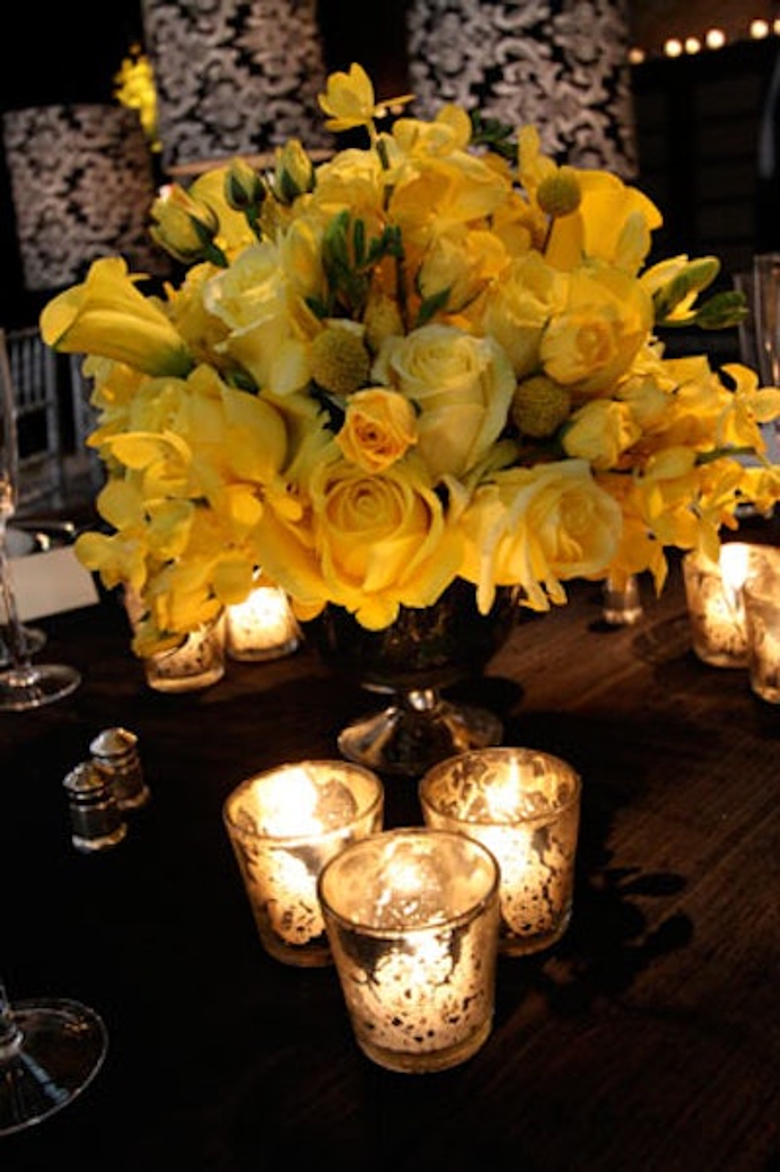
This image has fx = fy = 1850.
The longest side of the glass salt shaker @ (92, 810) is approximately 3.6 cm.
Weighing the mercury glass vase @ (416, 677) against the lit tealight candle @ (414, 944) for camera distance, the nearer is the lit tealight candle.
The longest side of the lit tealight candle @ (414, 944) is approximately 7.8 cm.
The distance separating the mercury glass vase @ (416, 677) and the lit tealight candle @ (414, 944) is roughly 19.7 cm.
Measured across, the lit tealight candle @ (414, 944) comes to 5.3 cm.
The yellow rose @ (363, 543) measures 7.1 cm across.
